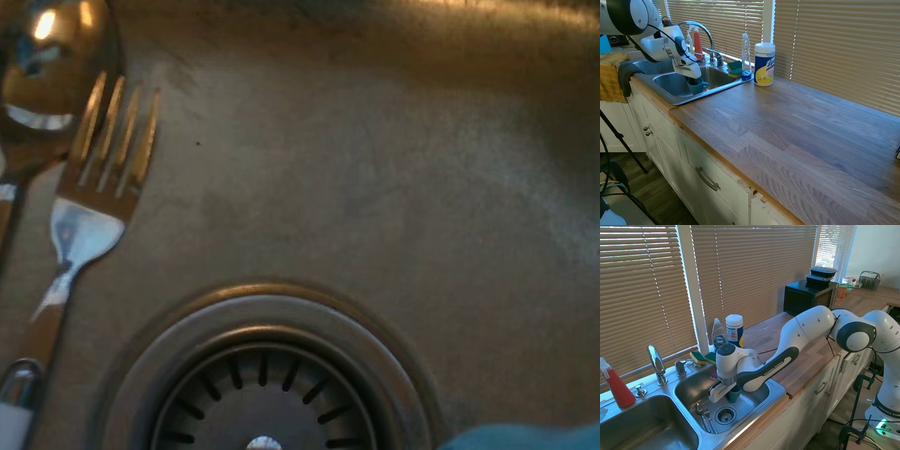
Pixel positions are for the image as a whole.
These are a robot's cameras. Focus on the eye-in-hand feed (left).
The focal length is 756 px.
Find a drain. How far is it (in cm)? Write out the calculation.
Location: (264, 440)
Edge pixels: (95, 409), (437, 409)
Apparent span = 437 - 95 = 342 px
True span ≈ 11.9 cm
Distance from the camera = focal length * true span / apparent span = 756 * 11.9 / 342 = 26.3 cm
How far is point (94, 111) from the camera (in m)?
0.283
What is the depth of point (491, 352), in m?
0.273
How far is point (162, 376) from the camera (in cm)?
26.7
